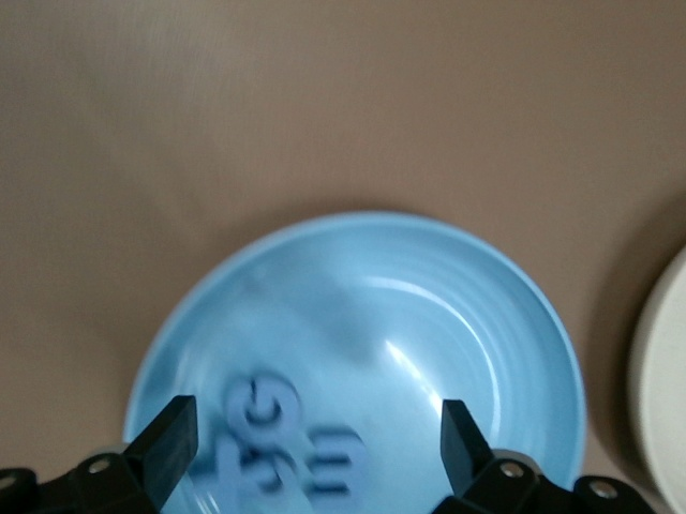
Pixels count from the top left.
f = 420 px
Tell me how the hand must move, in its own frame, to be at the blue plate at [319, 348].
0.002 m left, 0.020 m up and 0.028 m forward
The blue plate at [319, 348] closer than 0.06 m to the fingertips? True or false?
true
